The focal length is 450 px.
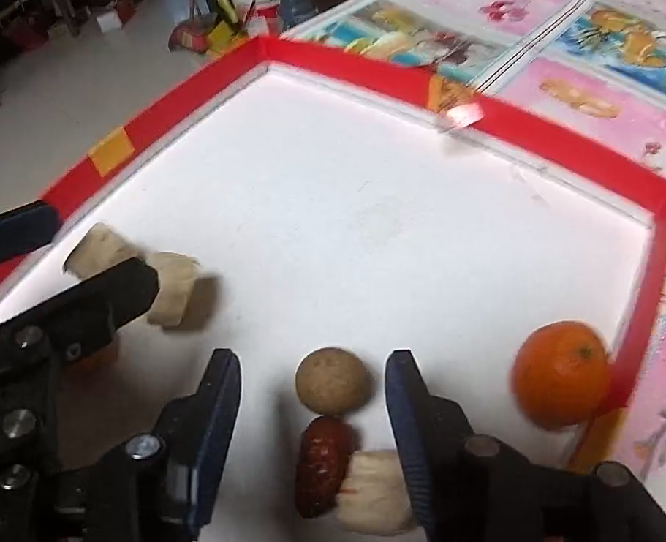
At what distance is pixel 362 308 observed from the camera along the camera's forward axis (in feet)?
0.56

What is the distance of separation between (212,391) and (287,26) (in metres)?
1.62

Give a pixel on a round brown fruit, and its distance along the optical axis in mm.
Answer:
(330, 379), 137 mm

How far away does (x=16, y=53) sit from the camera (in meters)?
2.87

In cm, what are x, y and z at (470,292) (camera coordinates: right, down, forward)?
(5.3, 0.9, 17.0)

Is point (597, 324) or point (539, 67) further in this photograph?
point (539, 67)

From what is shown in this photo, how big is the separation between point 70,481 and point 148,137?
21.4cm

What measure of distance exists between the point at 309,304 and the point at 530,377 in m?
0.09

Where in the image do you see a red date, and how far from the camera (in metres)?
(322, 467), 0.125 metres

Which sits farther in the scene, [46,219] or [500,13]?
[500,13]

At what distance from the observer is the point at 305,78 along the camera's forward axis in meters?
0.27

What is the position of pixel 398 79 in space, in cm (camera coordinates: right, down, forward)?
(3.6, -10.2, 22.5)

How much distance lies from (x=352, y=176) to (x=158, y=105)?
12.1cm

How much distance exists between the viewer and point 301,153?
0.750 feet

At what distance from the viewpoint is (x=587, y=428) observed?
0.12m

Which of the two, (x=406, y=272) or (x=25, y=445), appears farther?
(x=406, y=272)

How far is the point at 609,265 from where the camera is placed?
167mm

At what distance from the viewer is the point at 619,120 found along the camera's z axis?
22.0 centimetres

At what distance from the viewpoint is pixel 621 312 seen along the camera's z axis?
15.4 cm
